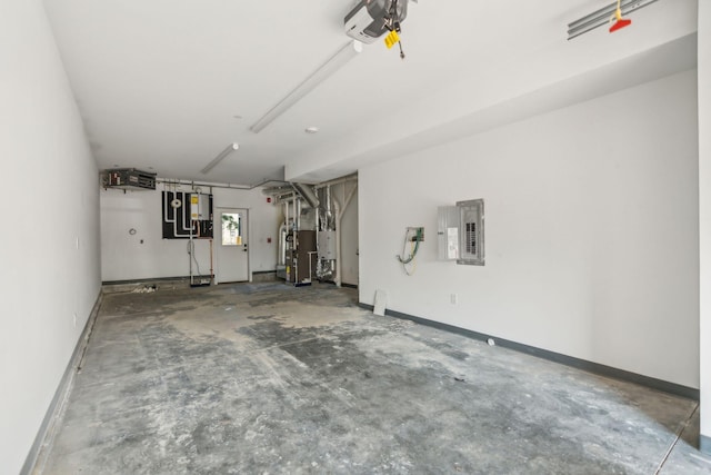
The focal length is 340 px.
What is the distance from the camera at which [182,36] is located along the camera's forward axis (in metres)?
2.59

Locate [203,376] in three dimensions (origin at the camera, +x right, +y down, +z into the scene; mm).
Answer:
(-1363, 1248, 3039)

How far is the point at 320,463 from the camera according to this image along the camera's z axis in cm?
187

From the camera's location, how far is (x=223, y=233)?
9.38 metres

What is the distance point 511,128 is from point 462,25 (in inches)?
60.2

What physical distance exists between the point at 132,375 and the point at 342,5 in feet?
11.6

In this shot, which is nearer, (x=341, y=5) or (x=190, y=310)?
(x=341, y=5)

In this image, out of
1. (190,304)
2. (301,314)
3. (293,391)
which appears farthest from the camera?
(190,304)

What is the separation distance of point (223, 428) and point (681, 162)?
3849 millimetres

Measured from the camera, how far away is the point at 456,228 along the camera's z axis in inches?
166

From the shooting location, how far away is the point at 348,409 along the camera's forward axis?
244 centimetres

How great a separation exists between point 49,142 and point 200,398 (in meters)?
2.22

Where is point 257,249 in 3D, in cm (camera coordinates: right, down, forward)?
(-285, 35, 980)

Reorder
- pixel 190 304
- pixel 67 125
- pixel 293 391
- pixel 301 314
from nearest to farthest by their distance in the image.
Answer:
pixel 293 391, pixel 67 125, pixel 301 314, pixel 190 304

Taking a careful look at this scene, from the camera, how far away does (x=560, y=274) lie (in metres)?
3.30

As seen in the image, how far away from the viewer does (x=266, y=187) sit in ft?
31.9

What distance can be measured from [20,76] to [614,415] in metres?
4.21

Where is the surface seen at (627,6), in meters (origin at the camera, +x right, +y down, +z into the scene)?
(1.76, -1.50, 2.19)

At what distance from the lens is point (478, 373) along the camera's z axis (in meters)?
3.08

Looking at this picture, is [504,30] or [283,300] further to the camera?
[283,300]

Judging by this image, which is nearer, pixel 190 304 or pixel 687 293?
pixel 687 293

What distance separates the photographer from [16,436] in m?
1.61

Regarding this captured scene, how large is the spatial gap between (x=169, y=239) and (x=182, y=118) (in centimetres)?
524
